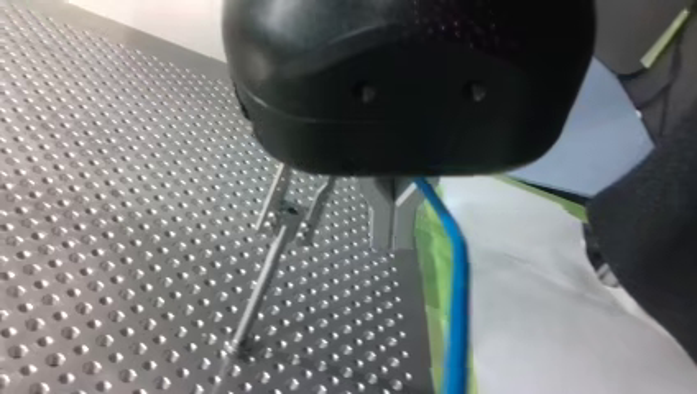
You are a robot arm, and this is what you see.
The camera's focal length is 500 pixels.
**Question:** Looking at this photo, what's the depth of the table seen at column 99, row 204 in centimetres?
**Answer:** Approximately 39 centimeters

**Question:** How far is the thin metal post seen at column 258, row 296 from me, looking through this camera in centimetres?
**Answer:** Approximately 31 centimeters

**Question:** Say the depth of the point at column 9, row 311. Give it in centimetres.
**Answer:** Approximately 30 centimeters

**Question:** Are the camera and the forked clip seen at column 285, row 215 more than 20 centimeters apart? True or false?
**Answer:** True

**Question:** The point at column 36, row 278: more than 20 centimeters from the lens or not? True or false?
**Answer:** True

**Question:** How do the point at column 99, row 58 and the point at column 186, row 248 compare, which is closer to the camera?
**Answer:** The point at column 186, row 248

**Question:** Estimate the distance between the camera and the point at column 493, row 184. Give it in centimetres.
**Answer:** Approximately 76 centimeters

**Question:** Give me the depth of the point at column 180, row 270. Give it in centimetres.
**Answer:** Approximately 38 centimeters

